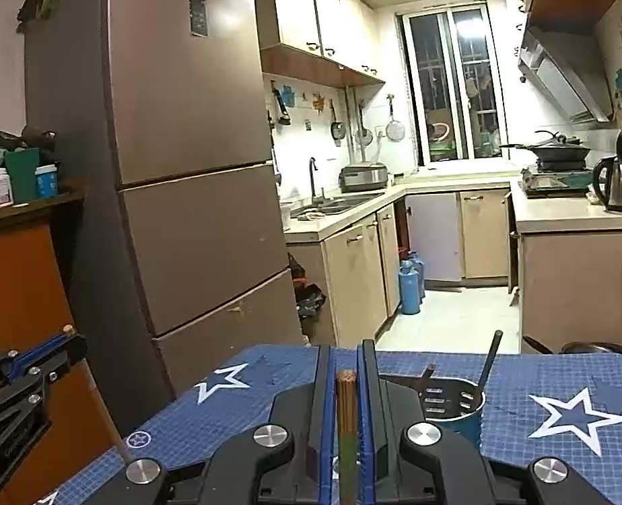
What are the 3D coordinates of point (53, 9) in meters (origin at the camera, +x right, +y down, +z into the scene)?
(-0.779, -0.702, 0.892)

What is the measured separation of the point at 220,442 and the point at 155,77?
790 mm

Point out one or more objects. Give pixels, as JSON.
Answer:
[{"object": "reddish chopstick", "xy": [347, 493]}, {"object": "slotted spatula", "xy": [489, 366]}]

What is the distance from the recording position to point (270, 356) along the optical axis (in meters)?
0.832

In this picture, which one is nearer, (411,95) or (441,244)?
(441,244)

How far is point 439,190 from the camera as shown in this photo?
2.824m

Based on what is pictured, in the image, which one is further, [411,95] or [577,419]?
[411,95]

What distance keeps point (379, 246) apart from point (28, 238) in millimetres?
1866

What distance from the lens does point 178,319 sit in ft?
3.133

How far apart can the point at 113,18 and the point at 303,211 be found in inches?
66.30

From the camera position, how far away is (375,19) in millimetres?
3014

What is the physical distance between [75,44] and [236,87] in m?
0.487

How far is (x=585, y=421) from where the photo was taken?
0.431 meters

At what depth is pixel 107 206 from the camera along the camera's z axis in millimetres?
882

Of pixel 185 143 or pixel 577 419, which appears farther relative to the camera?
pixel 185 143

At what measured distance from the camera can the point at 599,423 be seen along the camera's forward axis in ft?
1.369

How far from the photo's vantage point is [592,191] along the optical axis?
1504mm

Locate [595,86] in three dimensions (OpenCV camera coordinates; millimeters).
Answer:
(1353, -801, 1531)
